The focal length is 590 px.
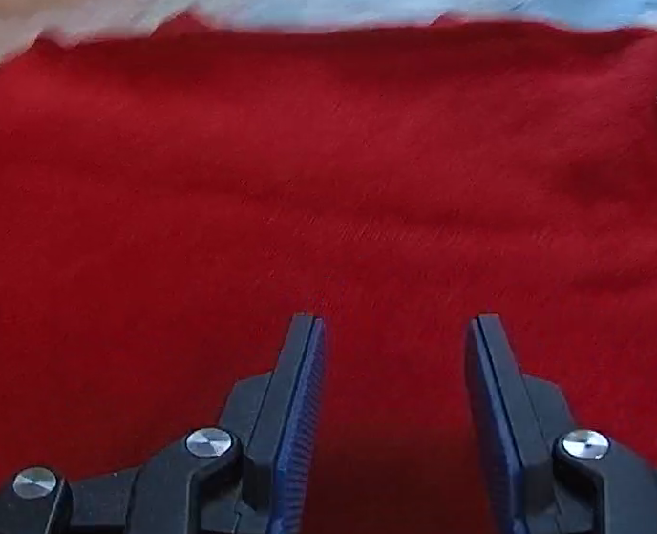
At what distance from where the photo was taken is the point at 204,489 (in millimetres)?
76

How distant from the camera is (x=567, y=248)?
0.163 m

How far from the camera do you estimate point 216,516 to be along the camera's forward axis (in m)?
0.074

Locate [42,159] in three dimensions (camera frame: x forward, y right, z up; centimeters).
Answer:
(22.4, -12.2, 4.1)

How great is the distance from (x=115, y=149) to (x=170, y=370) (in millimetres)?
108

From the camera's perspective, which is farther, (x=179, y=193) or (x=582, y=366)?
(x=179, y=193)

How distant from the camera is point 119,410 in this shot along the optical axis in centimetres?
15.6

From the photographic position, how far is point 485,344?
107 mm

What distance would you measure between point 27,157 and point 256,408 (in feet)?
0.622

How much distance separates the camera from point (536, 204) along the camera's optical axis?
0.176m

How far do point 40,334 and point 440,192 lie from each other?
0.457 feet

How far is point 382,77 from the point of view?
23.6 cm

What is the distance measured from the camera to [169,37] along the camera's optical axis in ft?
0.917

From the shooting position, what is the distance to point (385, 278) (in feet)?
0.557

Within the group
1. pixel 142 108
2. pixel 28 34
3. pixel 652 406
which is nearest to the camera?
pixel 652 406

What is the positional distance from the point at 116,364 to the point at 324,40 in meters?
0.172

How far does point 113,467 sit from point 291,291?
0.240ft

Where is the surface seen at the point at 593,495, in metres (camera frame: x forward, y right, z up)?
(0.070, 0.035, -0.033)

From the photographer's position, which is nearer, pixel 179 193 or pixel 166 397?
pixel 166 397

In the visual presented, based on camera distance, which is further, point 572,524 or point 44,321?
point 44,321

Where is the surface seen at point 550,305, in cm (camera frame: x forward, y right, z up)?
(15.3, 6.0, -1.2)

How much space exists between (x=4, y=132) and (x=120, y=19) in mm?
141

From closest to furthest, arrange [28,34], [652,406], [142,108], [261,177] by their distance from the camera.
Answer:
[652,406]
[261,177]
[142,108]
[28,34]
